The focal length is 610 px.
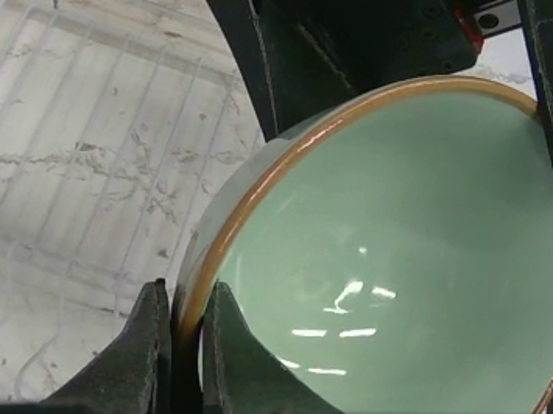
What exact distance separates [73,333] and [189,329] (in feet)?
1.014

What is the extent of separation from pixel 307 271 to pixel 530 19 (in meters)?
0.080

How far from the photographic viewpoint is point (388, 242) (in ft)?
0.576

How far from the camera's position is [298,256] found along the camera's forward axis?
0.544 feet

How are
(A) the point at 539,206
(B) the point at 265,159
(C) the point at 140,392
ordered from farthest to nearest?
(A) the point at 539,206, (B) the point at 265,159, (C) the point at 140,392

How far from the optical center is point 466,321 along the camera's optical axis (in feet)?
0.605

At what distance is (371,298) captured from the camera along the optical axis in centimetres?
18.0

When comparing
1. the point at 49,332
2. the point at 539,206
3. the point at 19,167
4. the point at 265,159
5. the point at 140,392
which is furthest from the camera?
the point at 19,167

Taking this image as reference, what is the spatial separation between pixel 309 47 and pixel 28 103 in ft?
1.015

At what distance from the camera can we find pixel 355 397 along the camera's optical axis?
0.179 m

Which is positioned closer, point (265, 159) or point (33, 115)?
point (265, 159)

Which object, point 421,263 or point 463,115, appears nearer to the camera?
point 463,115

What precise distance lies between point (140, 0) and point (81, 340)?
0.949 ft

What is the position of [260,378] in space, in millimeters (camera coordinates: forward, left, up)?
(87, 2, -24)

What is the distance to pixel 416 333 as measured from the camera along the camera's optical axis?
7.28 inches

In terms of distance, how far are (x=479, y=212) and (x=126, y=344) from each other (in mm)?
110

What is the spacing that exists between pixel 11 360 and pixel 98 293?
7.1cm

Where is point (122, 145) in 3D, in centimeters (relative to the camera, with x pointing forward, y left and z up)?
(45.1, 11.6, 4.6)

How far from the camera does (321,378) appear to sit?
175 millimetres

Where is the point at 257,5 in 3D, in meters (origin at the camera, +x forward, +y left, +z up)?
(0.192, 0.006, 0.063)

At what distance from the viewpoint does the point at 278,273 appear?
0.535 ft

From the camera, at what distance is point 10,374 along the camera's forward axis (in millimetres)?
367

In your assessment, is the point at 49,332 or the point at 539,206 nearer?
the point at 539,206
